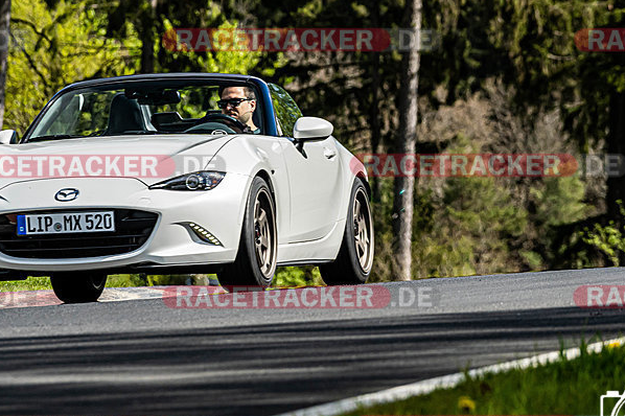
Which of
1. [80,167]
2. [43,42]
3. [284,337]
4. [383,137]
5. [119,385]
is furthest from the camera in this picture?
[383,137]

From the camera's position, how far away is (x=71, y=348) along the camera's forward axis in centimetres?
1299

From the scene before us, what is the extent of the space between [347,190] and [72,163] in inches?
178

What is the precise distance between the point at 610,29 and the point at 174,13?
9534 mm

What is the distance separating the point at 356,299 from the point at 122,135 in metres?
2.18

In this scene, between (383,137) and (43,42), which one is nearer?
(43,42)

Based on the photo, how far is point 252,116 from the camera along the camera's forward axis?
2054 cm

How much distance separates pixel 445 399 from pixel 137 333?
4601 mm

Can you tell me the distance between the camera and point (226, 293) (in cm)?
1839

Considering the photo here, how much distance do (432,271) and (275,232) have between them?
43610 mm

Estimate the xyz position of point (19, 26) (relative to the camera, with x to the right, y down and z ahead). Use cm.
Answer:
(-699, -433, 6340)

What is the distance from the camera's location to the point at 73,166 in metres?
17.7

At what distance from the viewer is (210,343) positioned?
1318 centimetres

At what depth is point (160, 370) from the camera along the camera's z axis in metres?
11.5

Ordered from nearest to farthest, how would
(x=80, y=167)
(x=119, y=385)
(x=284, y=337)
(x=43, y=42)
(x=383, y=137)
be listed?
(x=119, y=385)
(x=284, y=337)
(x=80, y=167)
(x=43, y=42)
(x=383, y=137)

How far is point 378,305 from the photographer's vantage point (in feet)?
57.0

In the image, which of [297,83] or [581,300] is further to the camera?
[297,83]

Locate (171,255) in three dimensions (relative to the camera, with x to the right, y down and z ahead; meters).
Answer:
(-0.91, 0.31, 17.25)

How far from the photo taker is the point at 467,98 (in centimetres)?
7551

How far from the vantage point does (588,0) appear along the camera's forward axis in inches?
2294

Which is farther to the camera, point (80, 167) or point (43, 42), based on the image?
point (43, 42)

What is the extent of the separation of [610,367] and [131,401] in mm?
2408

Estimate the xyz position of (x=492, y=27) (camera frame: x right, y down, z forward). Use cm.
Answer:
(399, -399, 5882)
